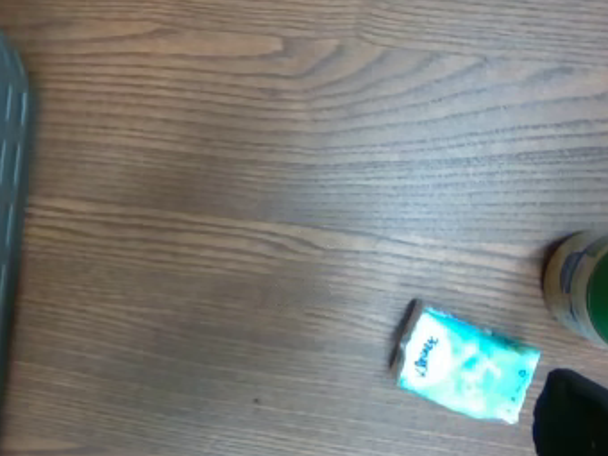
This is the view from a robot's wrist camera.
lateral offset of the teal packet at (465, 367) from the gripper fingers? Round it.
Right: 0.12 m.
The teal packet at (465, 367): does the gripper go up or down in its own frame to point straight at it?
Down.
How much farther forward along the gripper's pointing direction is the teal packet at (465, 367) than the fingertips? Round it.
0.19 m.
